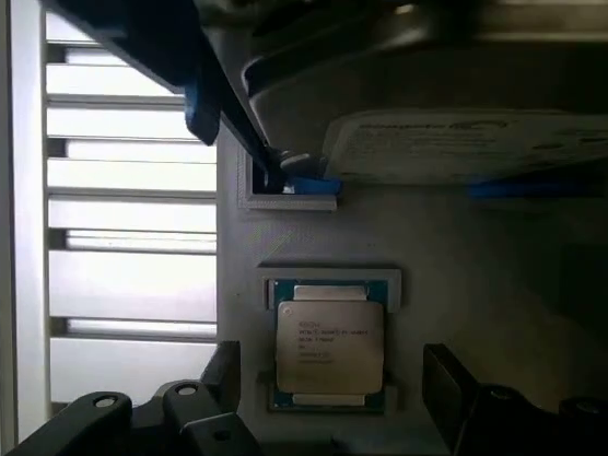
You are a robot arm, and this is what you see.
What's the z-distance of the grey holder at 393,287 from the camera, in cm?
17.2
does the camera sit more than 11 cm from the spot at pixel 402,366
True or false?
true
The cpu at 328,347 is how far from the camera, in cm?
16.9
What's the distance to the spot at pixel 51,193 from the camera position, in cm?
18.7
